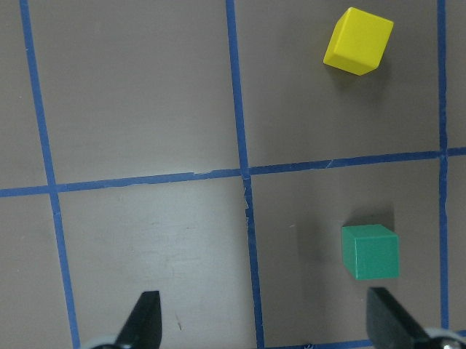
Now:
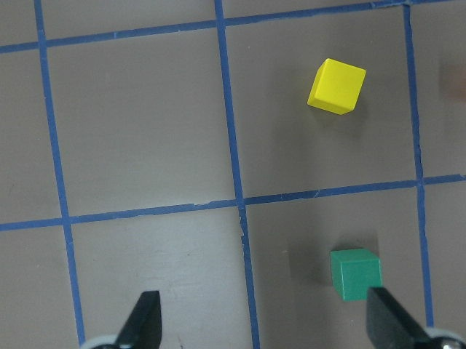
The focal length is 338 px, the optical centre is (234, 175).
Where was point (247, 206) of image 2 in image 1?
[252, 177]
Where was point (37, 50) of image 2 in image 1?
out of view
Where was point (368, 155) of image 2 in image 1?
[388, 122]
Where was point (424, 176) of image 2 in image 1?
[448, 147]
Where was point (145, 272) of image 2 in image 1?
[140, 245]
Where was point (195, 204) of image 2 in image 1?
[195, 173]
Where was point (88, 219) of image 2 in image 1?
[77, 188]
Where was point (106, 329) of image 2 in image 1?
[99, 306]
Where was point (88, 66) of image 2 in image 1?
[75, 13]
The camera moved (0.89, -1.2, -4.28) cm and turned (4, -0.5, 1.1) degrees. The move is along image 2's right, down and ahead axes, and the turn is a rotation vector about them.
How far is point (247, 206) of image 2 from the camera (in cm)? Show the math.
Same point in image 1: (252, 177)
Lens distortion: small
With the camera's turn undone = (252, 177) rotated by (-4, 0.5, -1.1) degrees = (255, 200)
Parallax in x = 255 − 247 = 8 px, too small to triangulate
Estimated depth ≈ 45.4 cm
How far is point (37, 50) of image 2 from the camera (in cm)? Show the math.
Same point in image 1: out of view, so can't triangulate
Estimated depth ≈ 44.7 cm
